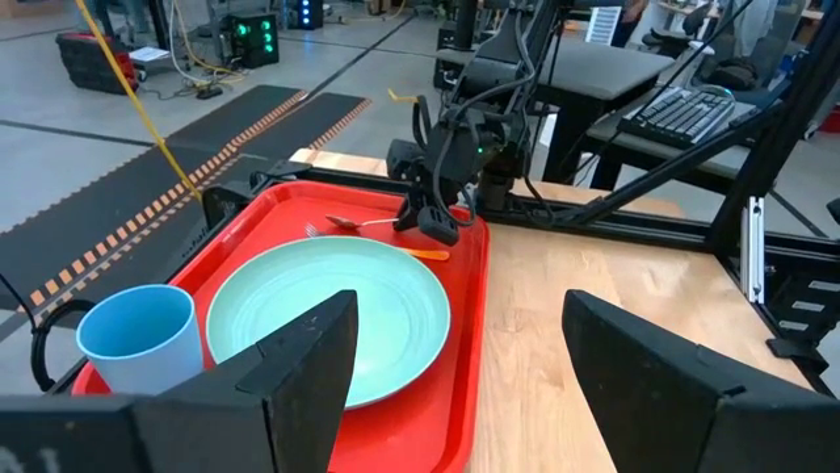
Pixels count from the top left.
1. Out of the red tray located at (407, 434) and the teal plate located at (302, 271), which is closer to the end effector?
the red tray
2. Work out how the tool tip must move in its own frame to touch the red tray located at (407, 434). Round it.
left by 3 centimetres; down by 23 centimetres; forward by 20 centimetres
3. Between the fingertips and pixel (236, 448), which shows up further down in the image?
pixel (236, 448)
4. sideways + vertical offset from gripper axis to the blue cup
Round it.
left by 25 centimetres; down by 14 centimetres
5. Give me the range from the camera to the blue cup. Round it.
35 centimetres
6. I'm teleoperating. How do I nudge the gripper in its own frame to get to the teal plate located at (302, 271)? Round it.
left by 16 centimetres; down by 16 centimetres; forward by 38 centimetres
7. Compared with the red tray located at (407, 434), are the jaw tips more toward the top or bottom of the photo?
top
